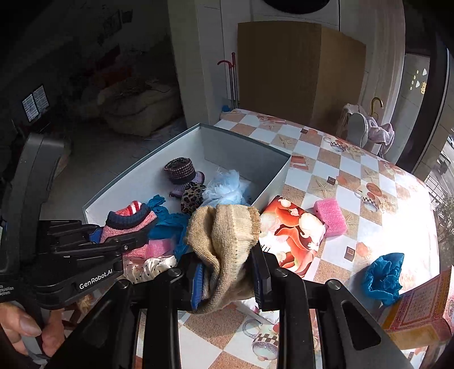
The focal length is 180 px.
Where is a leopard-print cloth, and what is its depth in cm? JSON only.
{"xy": [191, 200], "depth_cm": 28.1}
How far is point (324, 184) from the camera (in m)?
0.343
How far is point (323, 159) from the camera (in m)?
0.401
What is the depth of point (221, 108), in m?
1.358
